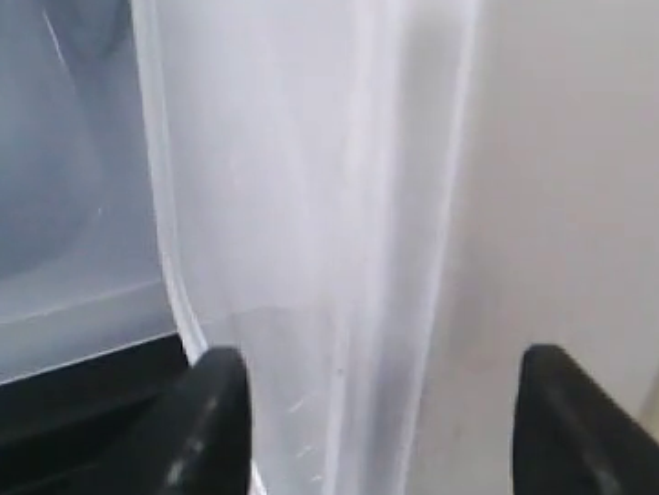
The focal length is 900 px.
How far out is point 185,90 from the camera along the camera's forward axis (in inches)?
8.06

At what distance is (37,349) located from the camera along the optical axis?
0.897 feet

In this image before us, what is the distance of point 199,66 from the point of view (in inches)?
7.30

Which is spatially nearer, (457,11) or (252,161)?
(457,11)

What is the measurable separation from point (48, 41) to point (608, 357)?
1.081 ft

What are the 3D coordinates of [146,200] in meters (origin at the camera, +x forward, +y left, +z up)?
(0.309, 0.062, 0.016)

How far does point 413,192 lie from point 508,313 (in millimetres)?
34

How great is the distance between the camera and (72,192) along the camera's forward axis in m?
0.336

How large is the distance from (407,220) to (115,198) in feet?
0.753

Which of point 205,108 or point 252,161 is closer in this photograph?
point 252,161

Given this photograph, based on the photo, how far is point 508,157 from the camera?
0.107m

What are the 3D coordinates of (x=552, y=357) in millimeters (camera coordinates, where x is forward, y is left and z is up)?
(113, -28, -14)

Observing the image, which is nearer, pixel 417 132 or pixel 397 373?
pixel 417 132

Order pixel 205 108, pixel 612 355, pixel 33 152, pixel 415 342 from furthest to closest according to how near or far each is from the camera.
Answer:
pixel 33 152 > pixel 205 108 > pixel 612 355 > pixel 415 342

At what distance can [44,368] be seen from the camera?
0.274 m

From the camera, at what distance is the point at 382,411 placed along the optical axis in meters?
0.129

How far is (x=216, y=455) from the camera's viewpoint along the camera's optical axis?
0.324 ft

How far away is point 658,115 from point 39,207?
0.266m

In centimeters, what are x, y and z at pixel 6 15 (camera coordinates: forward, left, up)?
(43.2, 15.3, 11.0)

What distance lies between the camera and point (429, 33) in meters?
0.090

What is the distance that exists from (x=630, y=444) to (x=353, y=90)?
5.0cm

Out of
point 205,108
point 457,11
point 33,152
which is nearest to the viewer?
point 457,11

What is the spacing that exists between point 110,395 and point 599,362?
0.157 metres
